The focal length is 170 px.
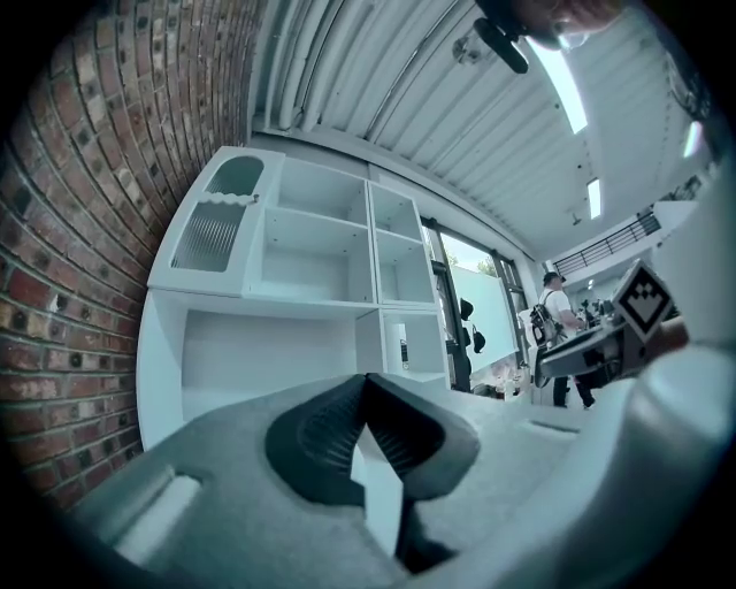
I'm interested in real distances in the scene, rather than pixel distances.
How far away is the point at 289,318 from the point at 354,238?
44.3cm

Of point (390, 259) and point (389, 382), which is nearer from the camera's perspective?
point (389, 382)

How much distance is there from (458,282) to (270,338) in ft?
6.56

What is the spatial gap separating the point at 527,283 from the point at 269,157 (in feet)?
14.61

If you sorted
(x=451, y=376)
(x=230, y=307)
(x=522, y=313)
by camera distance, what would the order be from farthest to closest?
(x=522, y=313) → (x=451, y=376) → (x=230, y=307)

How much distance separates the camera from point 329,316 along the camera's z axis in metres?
0.67

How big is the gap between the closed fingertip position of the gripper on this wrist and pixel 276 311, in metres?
0.54

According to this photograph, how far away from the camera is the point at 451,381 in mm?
1529

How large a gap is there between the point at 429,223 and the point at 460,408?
2295 millimetres

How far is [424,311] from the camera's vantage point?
65.0 centimetres

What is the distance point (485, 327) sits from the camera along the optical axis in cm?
197.1

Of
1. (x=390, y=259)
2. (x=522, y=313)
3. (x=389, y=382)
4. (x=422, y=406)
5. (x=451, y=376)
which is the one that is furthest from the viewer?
(x=522, y=313)

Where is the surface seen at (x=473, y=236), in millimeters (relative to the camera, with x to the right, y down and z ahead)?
(1644, -846, 2391)

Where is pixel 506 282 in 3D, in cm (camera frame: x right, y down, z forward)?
(251.6, -15.2, 264.7)

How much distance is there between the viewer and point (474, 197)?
201.6 centimetres

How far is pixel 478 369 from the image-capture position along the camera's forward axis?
1688 mm

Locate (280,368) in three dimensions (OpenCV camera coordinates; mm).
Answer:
(-356, 319, 632)

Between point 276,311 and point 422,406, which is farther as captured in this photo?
point 276,311

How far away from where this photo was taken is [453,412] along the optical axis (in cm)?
6.3

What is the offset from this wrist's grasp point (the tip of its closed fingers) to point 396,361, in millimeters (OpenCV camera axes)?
(144, 321, 760)

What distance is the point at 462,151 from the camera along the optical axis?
1402 millimetres

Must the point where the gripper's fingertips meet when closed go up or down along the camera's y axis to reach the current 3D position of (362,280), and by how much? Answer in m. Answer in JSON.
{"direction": "up", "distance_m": 0.094}

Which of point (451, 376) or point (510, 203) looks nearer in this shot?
point (451, 376)

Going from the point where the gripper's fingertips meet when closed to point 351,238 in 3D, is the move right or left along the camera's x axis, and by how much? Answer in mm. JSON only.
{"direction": "left", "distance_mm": 76}

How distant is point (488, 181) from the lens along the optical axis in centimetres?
173.8

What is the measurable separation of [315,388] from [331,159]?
166.9 centimetres

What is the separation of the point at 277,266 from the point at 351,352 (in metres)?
0.51
